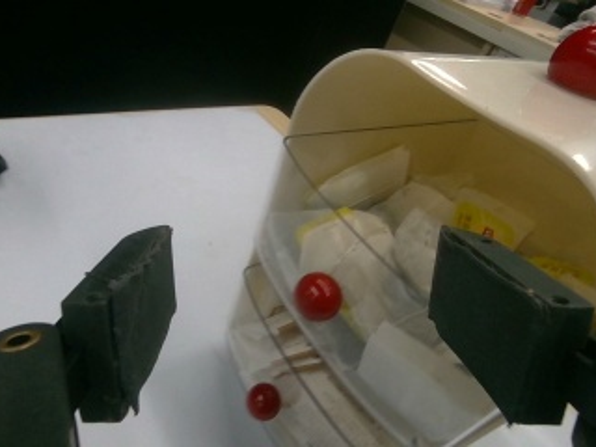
[INFO] depth to the surface at [176, 25] (m): 0.855
[INFO] measured distance the surface at [343, 71] to the surface at [0, 185] (m): 0.316
[INFO] point-to-point distance the surface at [84, 205]–the surface at [43, 343] (m): 0.310
[INFO] line length the surface at [518, 341] to the surface at [306, 38] (m): 1.163
[INFO] the surface at [343, 71] camera depth (m): 0.146
[INFO] closer: the surface at [306, 38] or the surface at [43, 343]: surface at [43, 343]
[INFO] camera-to-surface at [84, 205] distance (m): 0.331
[INFO] the surface at [518, 341] depth estimate (m): 0.074
